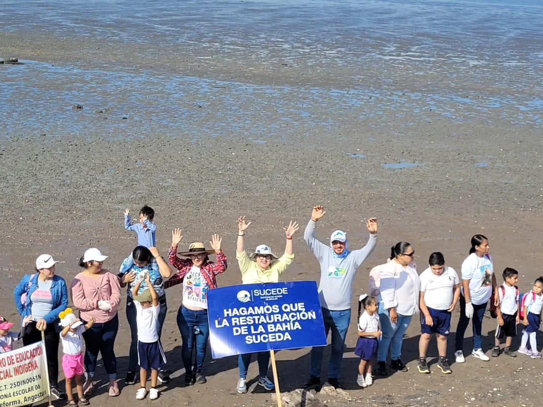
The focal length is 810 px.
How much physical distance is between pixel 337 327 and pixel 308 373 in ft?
2.75

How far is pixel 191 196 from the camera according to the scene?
1554cm

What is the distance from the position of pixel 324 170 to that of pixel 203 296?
9.42 metres

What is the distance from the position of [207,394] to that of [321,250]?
1962 mm

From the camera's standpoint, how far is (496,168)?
724 inches

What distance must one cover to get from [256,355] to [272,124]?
43.6 ft

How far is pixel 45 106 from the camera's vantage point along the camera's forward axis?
23866mm

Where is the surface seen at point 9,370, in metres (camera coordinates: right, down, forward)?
(-2.57, 1.64, 7.90)

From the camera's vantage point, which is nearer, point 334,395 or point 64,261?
point 334,395

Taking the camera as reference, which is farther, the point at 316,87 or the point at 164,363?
the point at 316,87

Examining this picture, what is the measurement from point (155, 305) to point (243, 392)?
1.34 meters

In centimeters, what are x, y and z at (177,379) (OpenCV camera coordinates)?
(-105, 196, 900)

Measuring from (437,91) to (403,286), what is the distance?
20730 millimetres

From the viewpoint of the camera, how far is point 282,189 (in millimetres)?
16207

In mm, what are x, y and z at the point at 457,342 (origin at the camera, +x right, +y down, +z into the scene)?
(2172, 1625, 9452)

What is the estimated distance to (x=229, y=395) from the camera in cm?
860

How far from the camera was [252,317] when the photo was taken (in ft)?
27.5

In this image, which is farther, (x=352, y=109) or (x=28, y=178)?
(x=352, y=109)

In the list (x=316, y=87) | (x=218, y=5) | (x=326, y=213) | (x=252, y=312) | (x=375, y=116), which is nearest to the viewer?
(x=252, y=312)

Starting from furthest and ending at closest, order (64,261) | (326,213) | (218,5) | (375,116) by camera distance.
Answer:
(218,5)
(375,116)
(326,213)
(64,261)

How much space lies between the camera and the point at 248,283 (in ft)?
28.0

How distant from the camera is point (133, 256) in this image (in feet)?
28.0

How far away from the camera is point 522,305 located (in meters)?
9.56
